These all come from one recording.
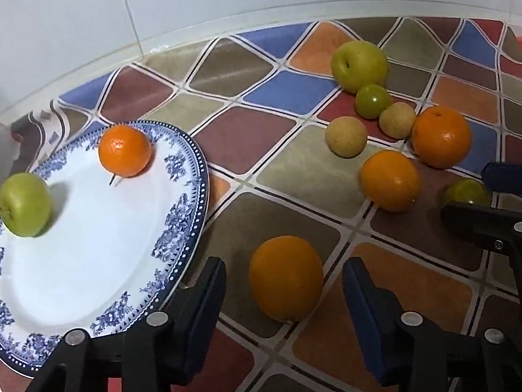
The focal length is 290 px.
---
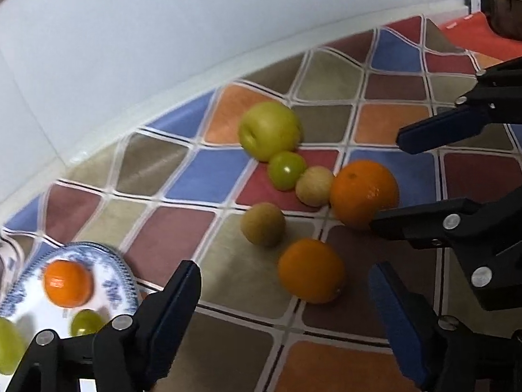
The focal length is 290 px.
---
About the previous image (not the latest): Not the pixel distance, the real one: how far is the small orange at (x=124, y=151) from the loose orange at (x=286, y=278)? 0.143 m
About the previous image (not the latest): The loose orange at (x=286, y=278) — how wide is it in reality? 0.031 m
